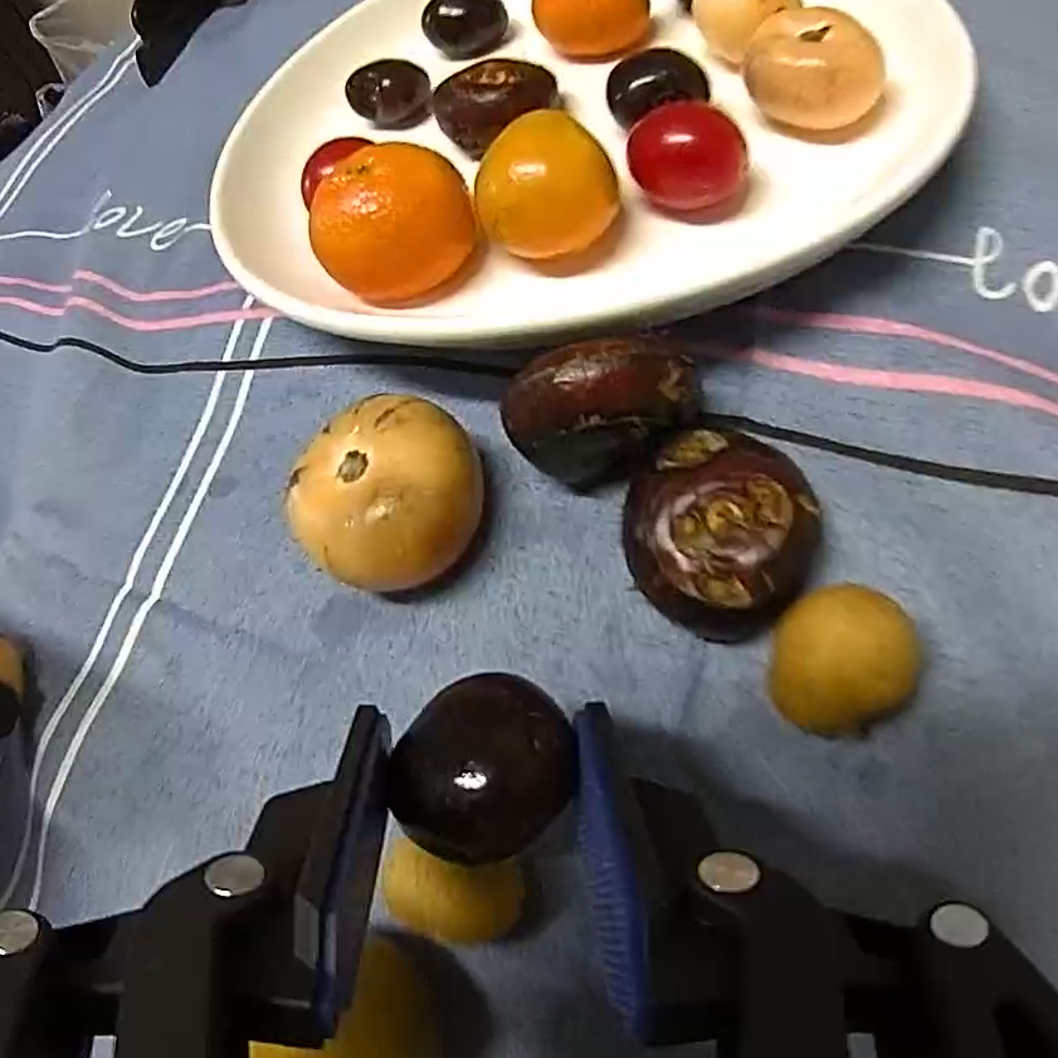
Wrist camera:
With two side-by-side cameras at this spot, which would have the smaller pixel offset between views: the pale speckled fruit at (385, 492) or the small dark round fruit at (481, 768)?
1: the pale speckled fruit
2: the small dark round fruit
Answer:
1: the pale speckled fruit
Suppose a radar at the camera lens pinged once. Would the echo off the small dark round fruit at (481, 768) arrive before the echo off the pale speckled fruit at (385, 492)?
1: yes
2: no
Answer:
1: yes
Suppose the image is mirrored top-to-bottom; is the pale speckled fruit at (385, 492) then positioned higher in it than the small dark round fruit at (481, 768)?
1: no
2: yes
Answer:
1: no
